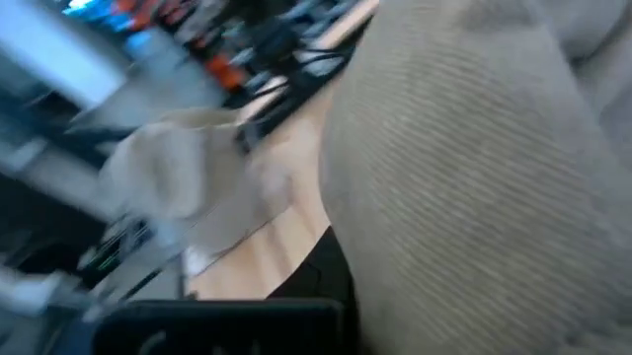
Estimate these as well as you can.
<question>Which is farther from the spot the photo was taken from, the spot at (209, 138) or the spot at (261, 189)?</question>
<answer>the spot at (261, 189)</answer>
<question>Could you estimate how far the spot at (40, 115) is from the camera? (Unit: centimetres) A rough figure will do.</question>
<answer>approx. 48 centimeters</answer>
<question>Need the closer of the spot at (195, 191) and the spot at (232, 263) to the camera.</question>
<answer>the spot at (195, 191)</answer>
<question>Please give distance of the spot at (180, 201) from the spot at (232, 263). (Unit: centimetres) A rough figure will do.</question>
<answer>approx. 13 centimeters</answer>
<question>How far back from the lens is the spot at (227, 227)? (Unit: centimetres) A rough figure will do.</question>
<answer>approx. 46 centimeters</answer>
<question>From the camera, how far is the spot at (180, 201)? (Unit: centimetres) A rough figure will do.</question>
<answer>approx. 41 centimeters</answer>
